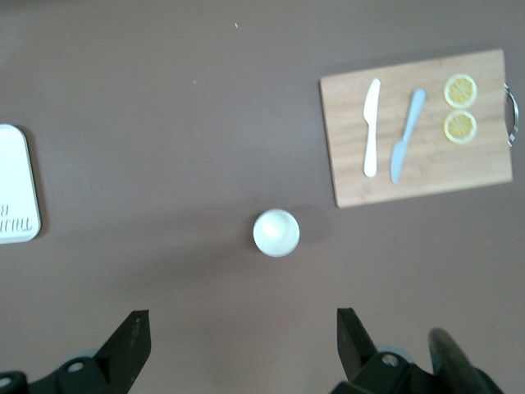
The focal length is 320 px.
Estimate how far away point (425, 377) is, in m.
0.103
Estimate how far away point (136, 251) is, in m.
0.615
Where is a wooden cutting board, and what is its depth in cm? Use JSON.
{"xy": [418, 128], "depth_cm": 57.6}
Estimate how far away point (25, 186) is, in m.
0.594
